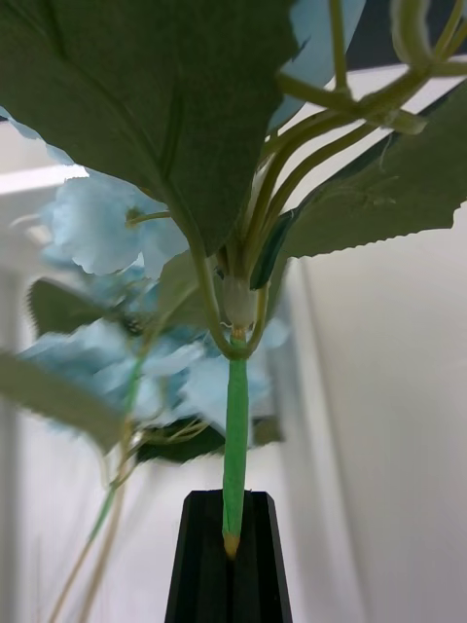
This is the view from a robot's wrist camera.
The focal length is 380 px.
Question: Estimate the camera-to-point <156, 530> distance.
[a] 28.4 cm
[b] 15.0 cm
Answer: [a]

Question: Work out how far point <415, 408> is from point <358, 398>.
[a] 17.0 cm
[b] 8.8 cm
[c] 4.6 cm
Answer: [c]

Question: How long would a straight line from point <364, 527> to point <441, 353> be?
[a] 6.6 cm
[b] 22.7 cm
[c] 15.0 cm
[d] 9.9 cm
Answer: [c]

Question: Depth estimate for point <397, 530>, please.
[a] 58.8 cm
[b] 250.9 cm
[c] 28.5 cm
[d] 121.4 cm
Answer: [c]

